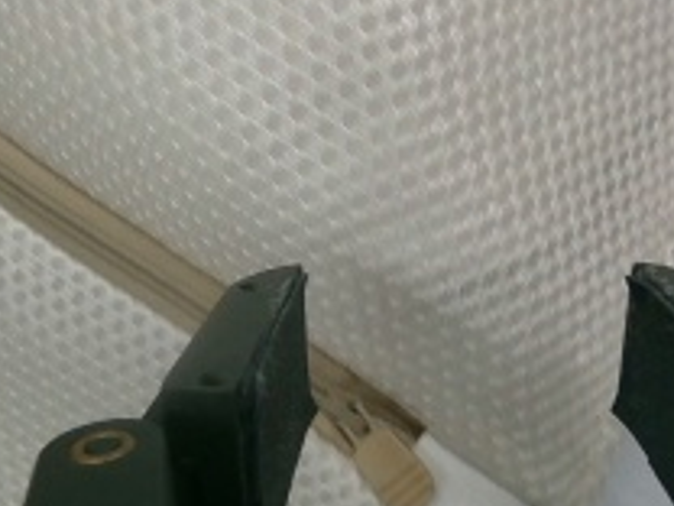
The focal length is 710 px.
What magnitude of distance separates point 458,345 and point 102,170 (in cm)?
7.8

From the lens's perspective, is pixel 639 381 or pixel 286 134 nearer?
pixel 639 381

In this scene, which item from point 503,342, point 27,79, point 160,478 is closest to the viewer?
point 160,478

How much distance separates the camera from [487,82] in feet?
0.434

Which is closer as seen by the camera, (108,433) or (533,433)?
(108,433)

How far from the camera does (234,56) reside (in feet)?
0.441

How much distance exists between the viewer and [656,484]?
142 mm

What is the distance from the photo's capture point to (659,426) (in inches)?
3.34

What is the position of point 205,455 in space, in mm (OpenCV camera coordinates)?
(-13, 20, 71)

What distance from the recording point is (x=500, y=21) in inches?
5.01

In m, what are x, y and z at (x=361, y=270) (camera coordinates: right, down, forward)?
(0.005, 0.003, 0.123)

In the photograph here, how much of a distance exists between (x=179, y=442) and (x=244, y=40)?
0.255 ft

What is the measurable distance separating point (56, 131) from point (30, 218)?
0.064ft

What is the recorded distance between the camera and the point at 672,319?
0.082 metres

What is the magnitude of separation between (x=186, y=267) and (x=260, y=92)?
0.119 ft

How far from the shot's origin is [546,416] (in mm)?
118

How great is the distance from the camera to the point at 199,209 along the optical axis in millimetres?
134

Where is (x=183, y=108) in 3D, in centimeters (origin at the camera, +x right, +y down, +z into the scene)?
(-2.8, -2.7, 13.9)

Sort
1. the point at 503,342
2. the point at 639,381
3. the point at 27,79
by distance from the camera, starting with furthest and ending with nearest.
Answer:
1. the point at 27,79
2. the point at 503,342
3. the point at 639,381

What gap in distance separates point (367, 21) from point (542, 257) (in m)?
0.050

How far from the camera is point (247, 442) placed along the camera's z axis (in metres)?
0.071

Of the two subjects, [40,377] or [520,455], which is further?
[40,377]

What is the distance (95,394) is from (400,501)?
0.224 feet
